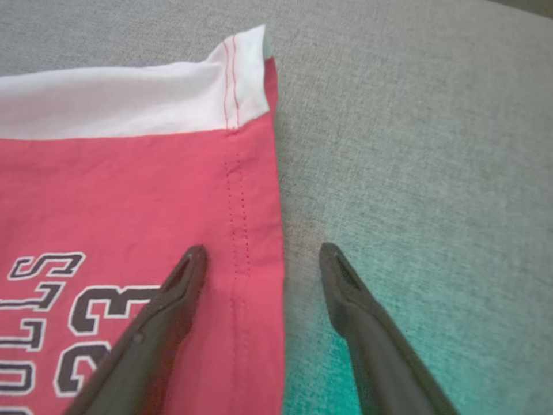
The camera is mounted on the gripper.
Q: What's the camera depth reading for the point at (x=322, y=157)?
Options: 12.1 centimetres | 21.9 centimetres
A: 12.1 centimetres
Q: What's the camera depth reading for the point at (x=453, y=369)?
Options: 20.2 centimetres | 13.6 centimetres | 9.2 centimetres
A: 9.2 centimetres
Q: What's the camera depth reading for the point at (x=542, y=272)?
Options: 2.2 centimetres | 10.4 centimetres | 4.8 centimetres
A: 10.4 centimetres
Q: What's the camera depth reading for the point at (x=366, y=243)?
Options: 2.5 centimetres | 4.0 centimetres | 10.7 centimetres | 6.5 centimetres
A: 10.7 centimetres
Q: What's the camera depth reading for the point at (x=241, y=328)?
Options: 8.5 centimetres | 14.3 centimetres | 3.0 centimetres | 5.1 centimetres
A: 8.5 centimetres
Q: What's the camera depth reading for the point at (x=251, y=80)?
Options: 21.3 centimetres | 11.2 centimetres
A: 11.2 centimetres
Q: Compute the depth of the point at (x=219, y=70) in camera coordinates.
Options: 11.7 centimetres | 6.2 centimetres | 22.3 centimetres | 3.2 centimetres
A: 11.7 centimetres
